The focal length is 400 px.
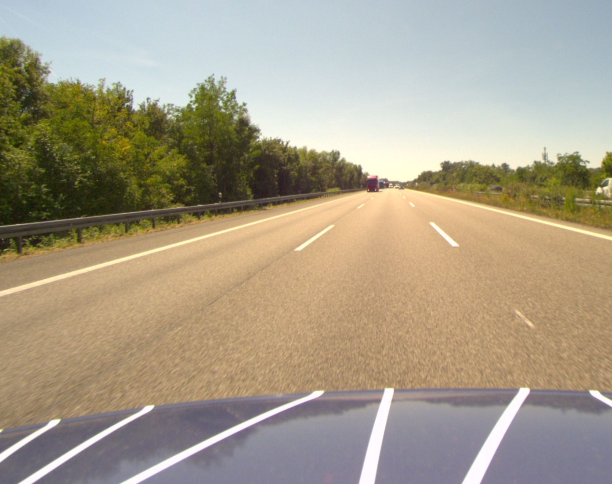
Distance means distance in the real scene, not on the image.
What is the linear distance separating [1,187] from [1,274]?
308 inches

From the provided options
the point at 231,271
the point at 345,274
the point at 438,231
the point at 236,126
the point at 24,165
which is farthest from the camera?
the point at 236,126

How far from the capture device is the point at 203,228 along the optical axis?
1833 cm

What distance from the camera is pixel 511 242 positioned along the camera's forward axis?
32.1ft

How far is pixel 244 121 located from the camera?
31.0m

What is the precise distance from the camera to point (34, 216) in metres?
17.4

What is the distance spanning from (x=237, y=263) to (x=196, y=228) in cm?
957

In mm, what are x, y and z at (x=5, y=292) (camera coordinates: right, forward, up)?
(-4971, 8305, -783)

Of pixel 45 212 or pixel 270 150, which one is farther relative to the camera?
pixel 270 150

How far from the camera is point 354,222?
58.1ft

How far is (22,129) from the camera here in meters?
19.6

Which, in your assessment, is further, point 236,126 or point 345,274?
point 236,126

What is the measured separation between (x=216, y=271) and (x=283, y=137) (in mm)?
43665

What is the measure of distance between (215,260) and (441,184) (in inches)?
2310

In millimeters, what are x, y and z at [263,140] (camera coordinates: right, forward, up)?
(-4323, 45284, 11376)

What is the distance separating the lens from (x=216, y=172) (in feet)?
104

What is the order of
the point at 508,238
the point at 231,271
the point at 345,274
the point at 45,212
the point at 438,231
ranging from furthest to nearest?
the point at 45,212 > the point at 438,231 > the point at 508,238 > the point at 231,271 > the point at 345,274

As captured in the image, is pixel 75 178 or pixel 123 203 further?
pixel 123 203

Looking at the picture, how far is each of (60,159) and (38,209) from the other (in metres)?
3.41

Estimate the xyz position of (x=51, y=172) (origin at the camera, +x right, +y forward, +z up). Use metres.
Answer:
(-10.04, 18.69, 3.01)

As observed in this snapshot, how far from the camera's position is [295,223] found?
18270 millimetres

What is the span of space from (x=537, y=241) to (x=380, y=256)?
14.1ft

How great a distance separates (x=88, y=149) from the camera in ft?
70.1
